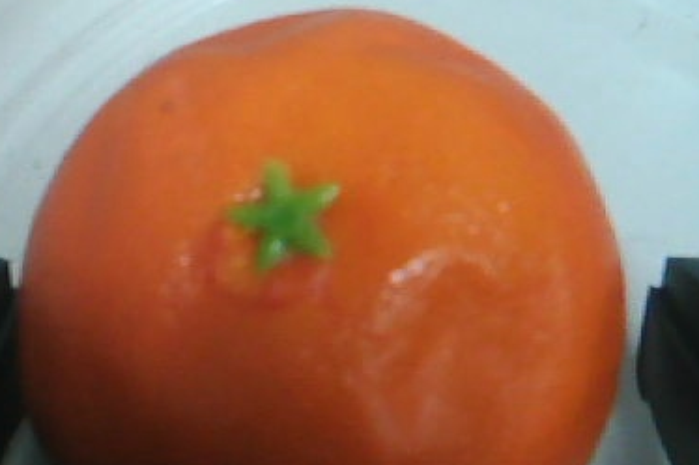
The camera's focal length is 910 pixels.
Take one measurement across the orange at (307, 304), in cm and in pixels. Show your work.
Real size ≈ 5.8 cm
Edges: (21, 304), (625, 304)
Apparent size = 625 - 21 = 604 px
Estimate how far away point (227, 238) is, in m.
0.080
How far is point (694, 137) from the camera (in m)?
0.158
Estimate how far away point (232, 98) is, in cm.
8.9
